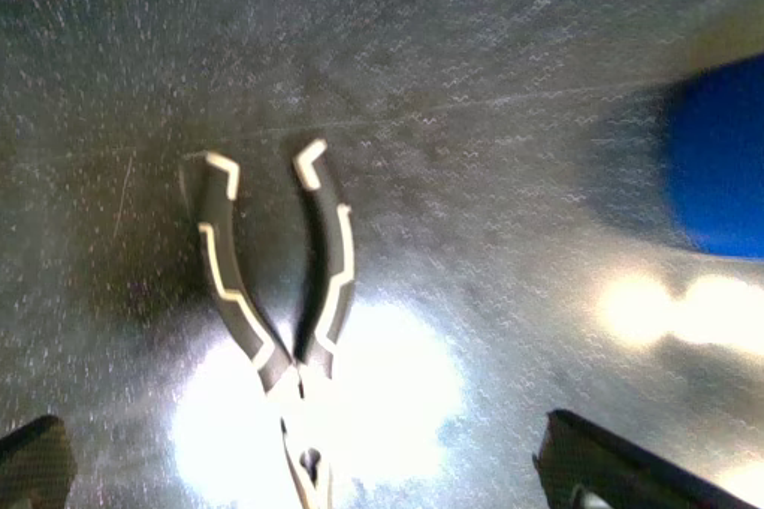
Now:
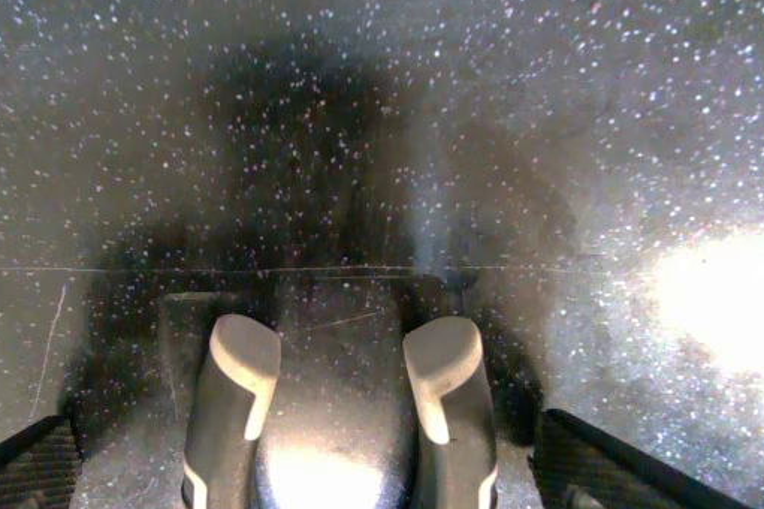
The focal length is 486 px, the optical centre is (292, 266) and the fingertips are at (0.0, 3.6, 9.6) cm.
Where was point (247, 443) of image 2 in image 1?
[228, 206]
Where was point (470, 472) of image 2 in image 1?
[331, 199]
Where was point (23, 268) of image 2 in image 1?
[110, 150]
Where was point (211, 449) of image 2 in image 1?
[212, 209]
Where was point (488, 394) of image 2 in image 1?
[333, 172]
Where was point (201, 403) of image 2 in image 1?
[204, 192]
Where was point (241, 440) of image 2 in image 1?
[225, 203]
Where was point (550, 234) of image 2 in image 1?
[348, 107]
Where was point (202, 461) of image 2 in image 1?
[209, 216]
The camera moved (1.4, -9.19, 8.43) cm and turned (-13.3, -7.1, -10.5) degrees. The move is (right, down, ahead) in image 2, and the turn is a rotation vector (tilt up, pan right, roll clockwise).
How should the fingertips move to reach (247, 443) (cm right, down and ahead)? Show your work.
Same point in image 1: (228, 206)
Lens distortion: small
Corrected for the turn = (228, 206) rotated by (13.3, 7.1, 10.5) degrees = (310, 81)
Disparity in y = 81 - 443 = -362 px
Pixels from centre = 81 - 266 = -185 px
Depth = (focal length × move down - pixels from centre × move ahead) / disparity = (486 × (-9.19) - (-185) × 8.43) / (-362) = (-4466.34 - (-1559.55)) / (-362) = -2906.79 / (-362) = 8.0 cm
Right of the camera = (x - centre x) × depth / focal length = (247 - 292) × 8.0 / 486 = -0.7 cm
Down from the camera = (y - centre y) × depth / focal length = (443 - 266) × 8.0 / 486 = 2.9 cm
Offset = (right, down, depth) - fingertips = (-0.7, 2.9, 8.0) - (0.0, 3.6, 9.6) = (-0.7, -0.7, -1.6) cm
Between the fingers? maybe
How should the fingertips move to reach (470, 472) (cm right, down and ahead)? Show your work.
Same point in image 1: (331, 199)
Lens distortion: small
Corrected for the turn = (331, 199) rotated by (13.3, 7.1, 10.5) degrees = (420, 91)
Disparity in y = 91 - 472 = -381 px
Pixels from centre = 91 - 266 = -175 px
Depth = (focal length × move down - pixels from centre × move ahead) / disparity = (486 × (-9.19) - (-175) × 8.43) / (-381) = (-4466.34 - (-1475.25)) / (-381) = -2991.09 / (-381) = 7.9 cm
Right of the camera = (x - centre x) × depth / focal length = (470 - 292) × 7.9 / 486 = 2.9 cm
Down from the camera = (y - centre y) × depth / focal length = (472 - 266) × 7.9 / 486 = 3.3 cm
Offset = (right, down, depth) - fingertips = (2.9, 3.3, 7.9) - (0.0, 3.6, 9.6) = (2.9, -0.3, -1.7) cm
Between the fingers? maybe
